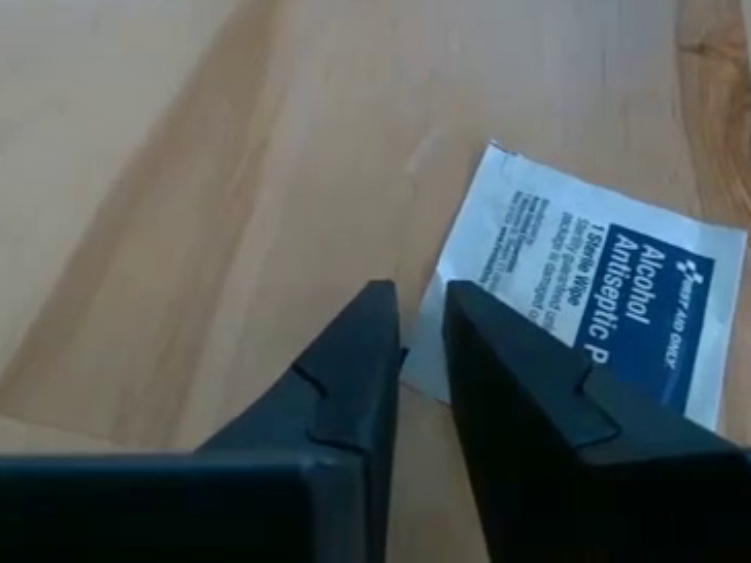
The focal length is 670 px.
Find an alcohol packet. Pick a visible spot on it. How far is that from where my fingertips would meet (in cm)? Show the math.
Where the fingertips would meet: pixel (431, 309), depth ≈ 10.9 cm
Alcohol packet: pixel (599, 285), depth ≈ 10.0 cm
Forward = object depth - fingertip depth = 10.0 - 10.9 = -0.9 cm
Right of the fingertips ≈ 2.4 cm
Down from the fingertips ≈ -0.5 cm
Distance = √(forward² + right² + down²) = √((-0.9)² + 2.4² + (-0.5)²) = 2.6 cm
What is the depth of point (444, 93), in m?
0.11
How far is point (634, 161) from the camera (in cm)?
10.6
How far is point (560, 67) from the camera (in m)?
0.12
